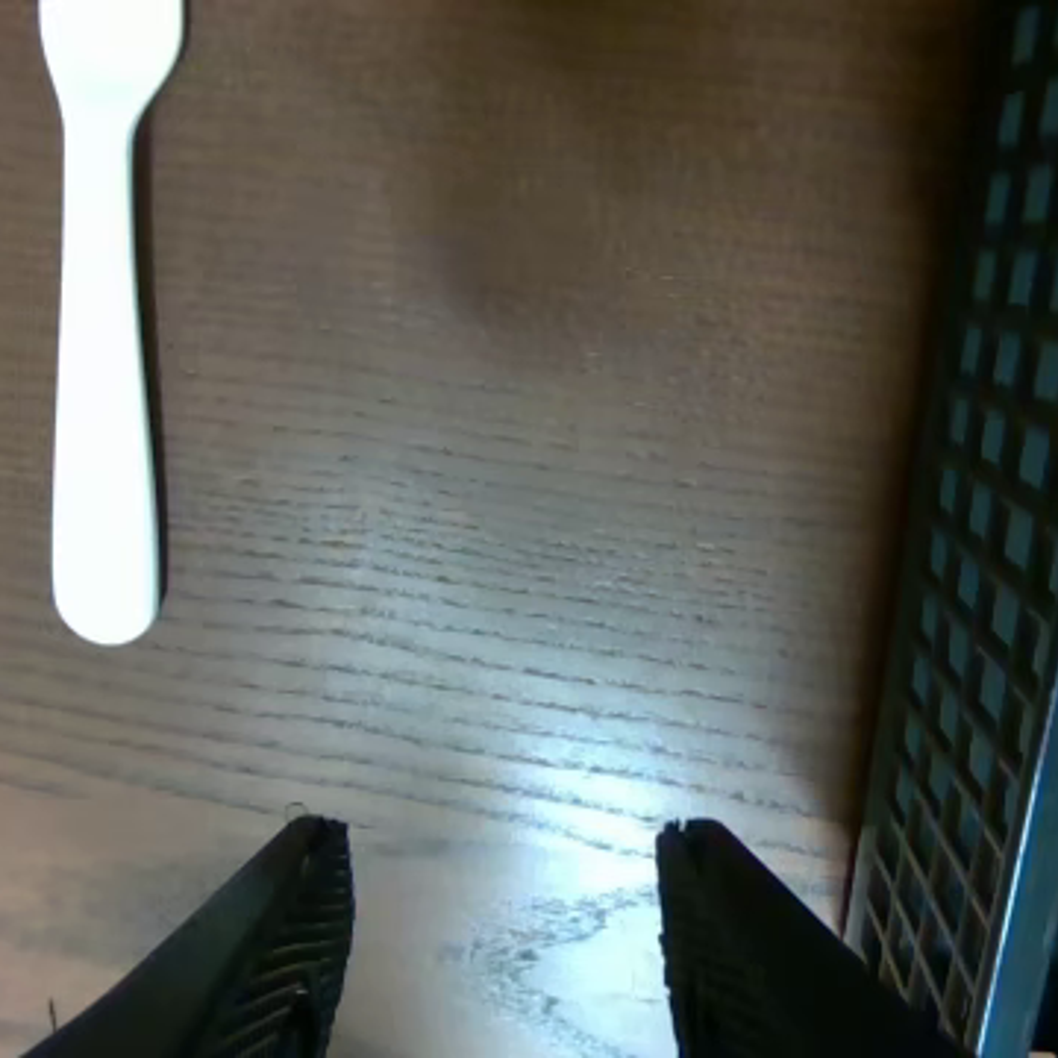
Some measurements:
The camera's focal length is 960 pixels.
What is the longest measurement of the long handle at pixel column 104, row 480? Probably 103 mm.
